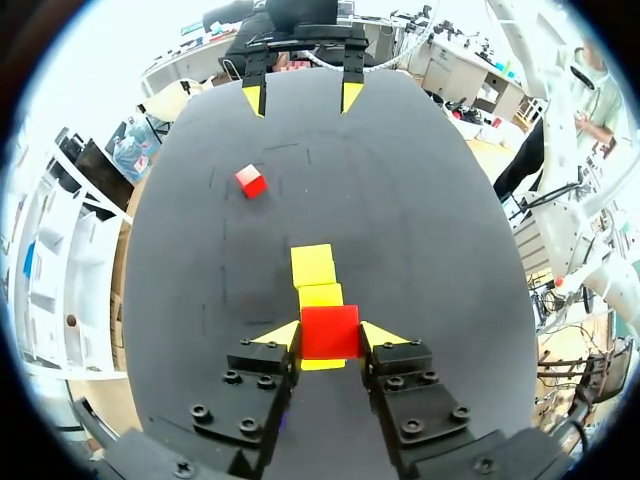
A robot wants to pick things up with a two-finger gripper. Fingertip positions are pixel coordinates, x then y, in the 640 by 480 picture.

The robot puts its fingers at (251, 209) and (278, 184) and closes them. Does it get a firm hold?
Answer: No

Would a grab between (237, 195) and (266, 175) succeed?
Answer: Yes

